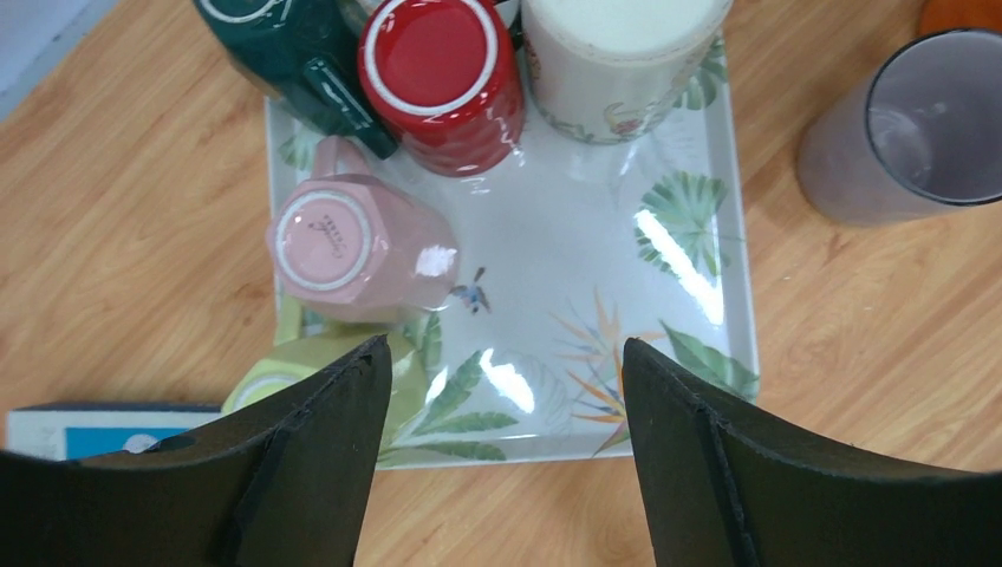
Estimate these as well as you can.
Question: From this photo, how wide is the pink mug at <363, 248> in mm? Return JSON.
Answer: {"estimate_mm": 72}

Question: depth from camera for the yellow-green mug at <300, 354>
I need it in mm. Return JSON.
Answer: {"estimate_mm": 250}

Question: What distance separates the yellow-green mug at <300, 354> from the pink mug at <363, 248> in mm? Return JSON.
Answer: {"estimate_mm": 64}

